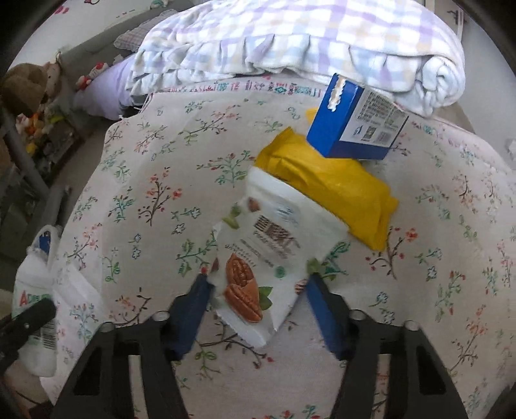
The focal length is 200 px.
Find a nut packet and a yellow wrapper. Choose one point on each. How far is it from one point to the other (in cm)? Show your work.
Nut packet: at (269, 234), depth ~ 11.9 cm
Yellow wrapper: at (339, 185), depth ~ 13.6 cm
Offset in the image plane ~ 6.3 cm
Depth offset = 13.6 - 11.9 = 1.7 cm
Total distance = sqrt(offset in the image plane**2 + depth offset**2) = sqrt(6.3**2 + 1.7**2) = 6.5 cm
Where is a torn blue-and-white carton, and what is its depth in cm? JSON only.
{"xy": [357, 122], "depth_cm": 10.1}
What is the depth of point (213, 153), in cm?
18.4
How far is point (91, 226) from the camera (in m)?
0.168
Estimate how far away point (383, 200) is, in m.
0.127
